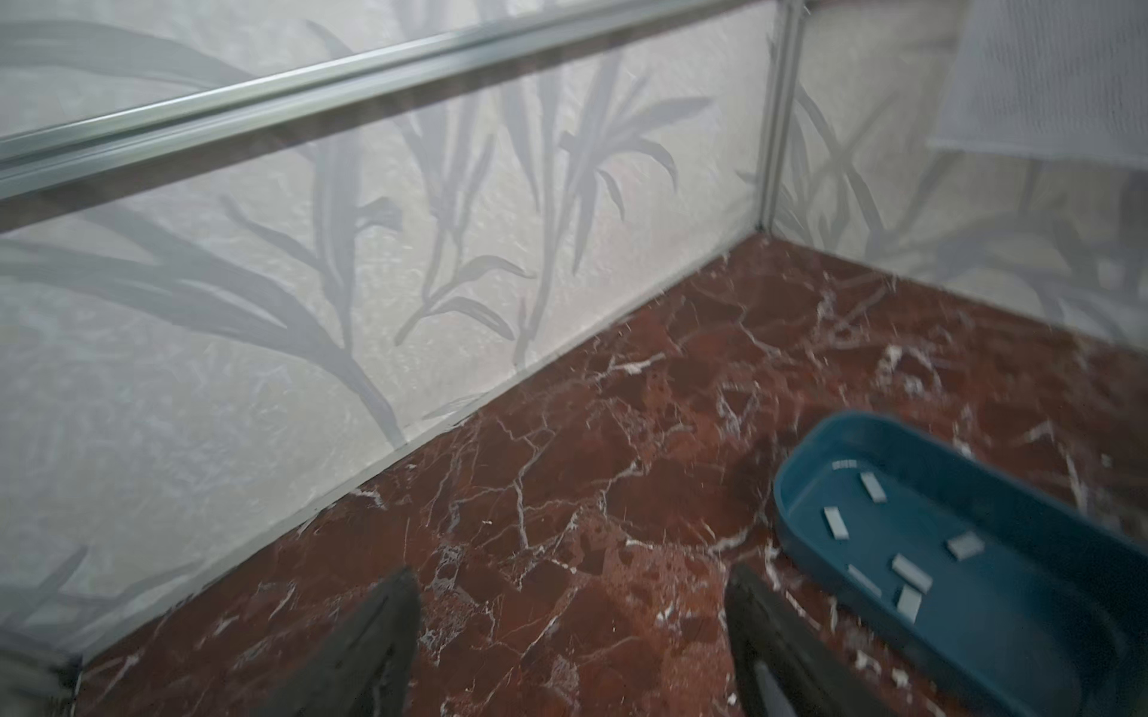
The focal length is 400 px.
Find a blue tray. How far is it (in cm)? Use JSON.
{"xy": [1026, 633], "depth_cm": 31.5}
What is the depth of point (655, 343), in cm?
62.7
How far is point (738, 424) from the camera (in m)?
0.495
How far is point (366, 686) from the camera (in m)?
0.071
